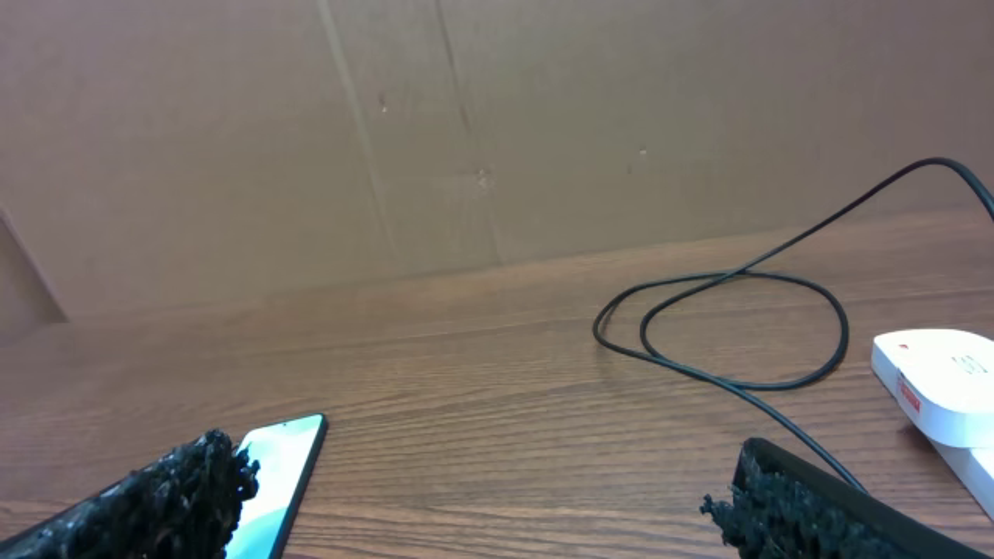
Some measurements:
From the camera's view, the phone at pixel (281, 444) is not on which side of the white adapter at pixel (934, 364): left or right? Format: JSON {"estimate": "right"}
If the image were flipped so that up becomes down, which side of the white adapter at pixel (934, 364) would the phone at pixel (281, 444) be on, left or right? Format: JSON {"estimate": "left"}
